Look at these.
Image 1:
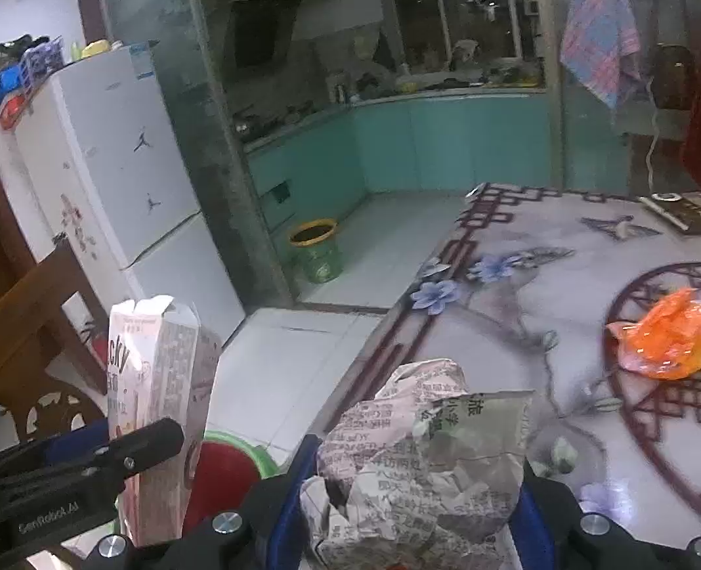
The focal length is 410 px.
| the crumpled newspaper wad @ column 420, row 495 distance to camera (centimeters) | 8.0 |
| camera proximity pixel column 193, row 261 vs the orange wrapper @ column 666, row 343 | orange wrapper @ column 666, row 343 |
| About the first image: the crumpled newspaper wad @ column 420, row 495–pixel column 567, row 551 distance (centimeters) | 3.5 |
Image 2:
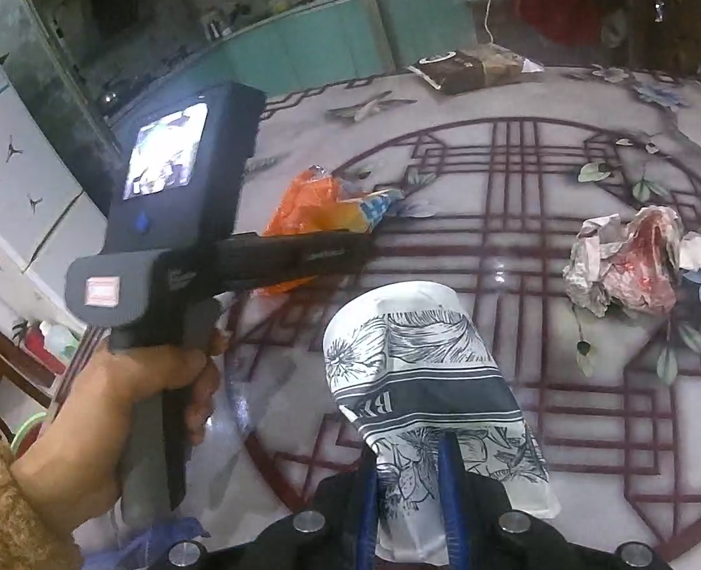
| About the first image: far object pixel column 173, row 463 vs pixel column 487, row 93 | pixel column 487, row 93 |
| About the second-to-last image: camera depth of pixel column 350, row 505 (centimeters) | 8.2 |
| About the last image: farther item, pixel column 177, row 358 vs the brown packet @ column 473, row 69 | brown packet @ column 473, row 69 |
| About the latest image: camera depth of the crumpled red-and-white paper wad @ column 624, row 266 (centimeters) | 19.1 |
